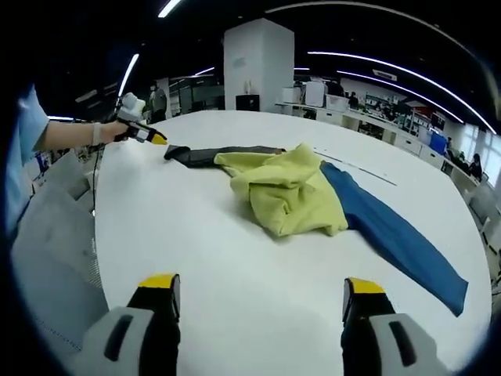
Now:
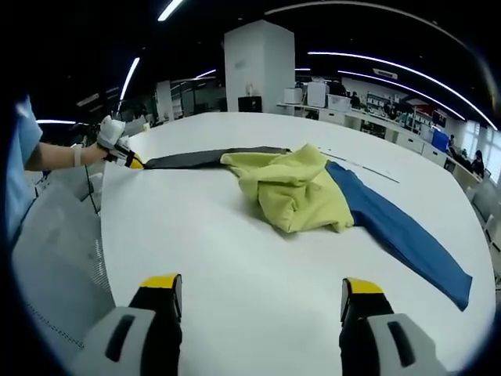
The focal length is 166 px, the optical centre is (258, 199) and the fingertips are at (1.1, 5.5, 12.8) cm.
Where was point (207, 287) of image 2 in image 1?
[201, 289]
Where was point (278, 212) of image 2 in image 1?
[270, 215]
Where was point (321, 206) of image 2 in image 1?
[314, 208]
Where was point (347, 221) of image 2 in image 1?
[340, 224]
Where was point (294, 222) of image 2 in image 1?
[286, 224]
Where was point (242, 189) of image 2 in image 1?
[233, 190]
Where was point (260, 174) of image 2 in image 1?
[252, 175]
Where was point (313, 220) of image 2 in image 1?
[306, 223]
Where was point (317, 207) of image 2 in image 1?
[310, 210]
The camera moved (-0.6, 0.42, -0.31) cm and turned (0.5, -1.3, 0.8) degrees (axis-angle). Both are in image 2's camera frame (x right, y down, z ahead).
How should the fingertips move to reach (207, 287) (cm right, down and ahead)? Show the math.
Match in image 1: (201, 289)
Lens distortion: too large to triangulate
Estimated depth ≈ 15.2 cm
Right of the camera ≈ -5.4 cm
Down from the camera ≈ 9.3 cm
From the fingertips = (right, down, depth) - fingertips = (-5.4, 9.3, 15.2) - (1.1, 5.5, 12.8) = (-6.5, 3.8, 2.4) cm
Between the fingers? no
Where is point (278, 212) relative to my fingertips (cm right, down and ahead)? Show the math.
Match in image 1: (270, 215)
Lens distortion: small
Corrected for the turn = (270, 215) rotated by (-0.5, 1.3, -0.8) degrees = (274, 216)
Disparity in x = 274 - 278 = -4 px, too small to triangulate
Estimated depth ≈ 21.3 cm
Right of the camera = (x - centre x) · depth / focal length = (278 - 258) · 21.3 / 166 = 2.6 cm
Down from the camera = (y - centre y) · depth / focal length = (212 - 199) · 21.3 / 166 = 1.7 cm
From the fingertips = (right, down, depth) - fingertips = (2.6, 1.7, 21.3) - (1.1, 5.5, 12.8) = (1.5, -3.8, 8.5) cm
Between the fingers? no
